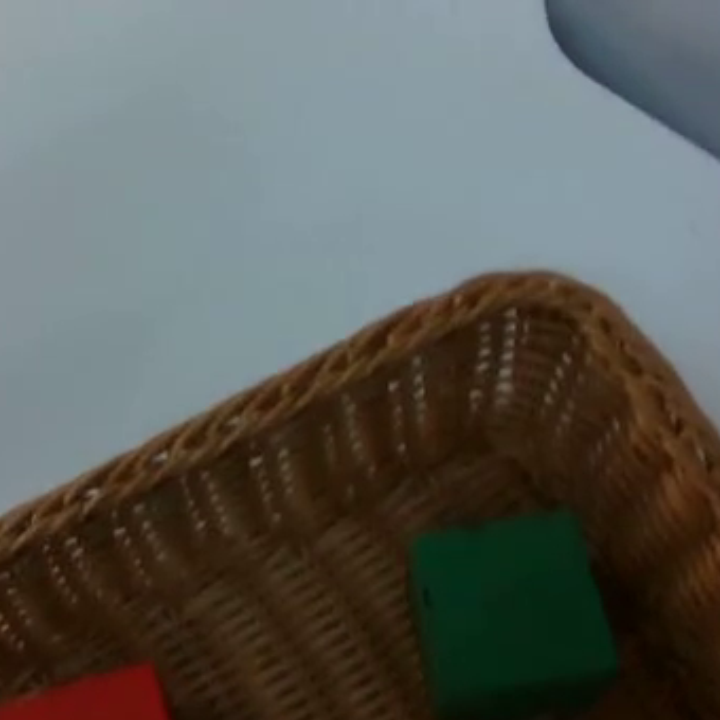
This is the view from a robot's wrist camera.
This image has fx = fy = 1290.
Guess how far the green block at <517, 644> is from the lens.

About 36 centimeters.

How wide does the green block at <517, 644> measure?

Approximately 5 centimeters.

